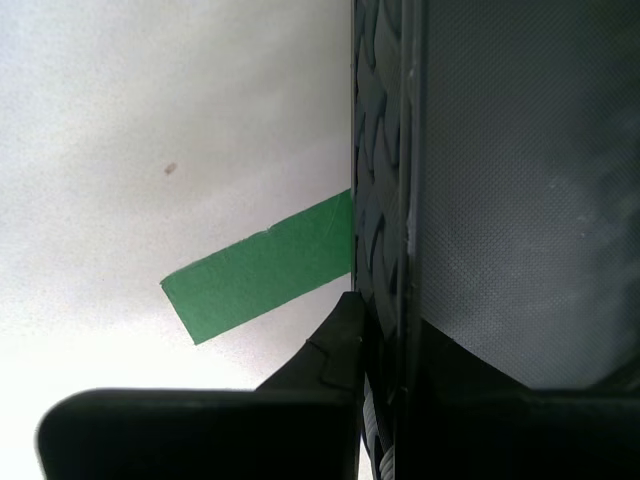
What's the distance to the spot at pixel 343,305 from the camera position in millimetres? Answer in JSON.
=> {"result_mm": 93}
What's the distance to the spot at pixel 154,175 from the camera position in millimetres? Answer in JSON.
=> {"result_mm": 125}
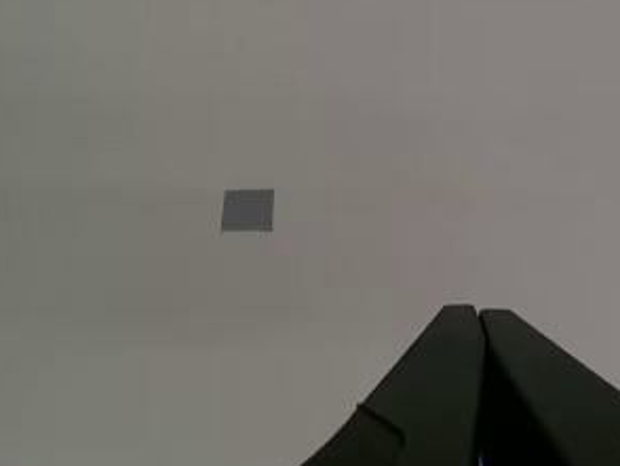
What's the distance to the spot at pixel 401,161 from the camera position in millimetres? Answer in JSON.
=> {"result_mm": 433}
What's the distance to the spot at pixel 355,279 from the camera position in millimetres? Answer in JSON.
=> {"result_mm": 403}
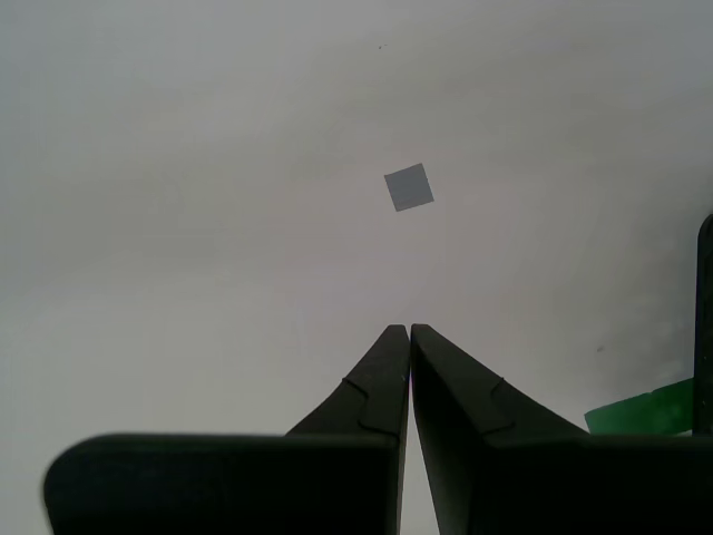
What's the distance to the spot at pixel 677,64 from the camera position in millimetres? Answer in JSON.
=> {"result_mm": 257}
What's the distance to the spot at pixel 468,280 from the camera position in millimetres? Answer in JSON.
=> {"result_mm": 248}
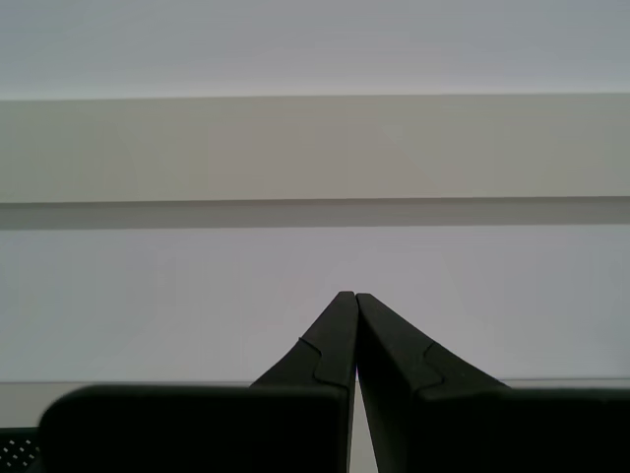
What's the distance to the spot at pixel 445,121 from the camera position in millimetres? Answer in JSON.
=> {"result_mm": 417}
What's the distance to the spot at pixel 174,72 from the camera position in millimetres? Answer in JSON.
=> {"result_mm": 412}
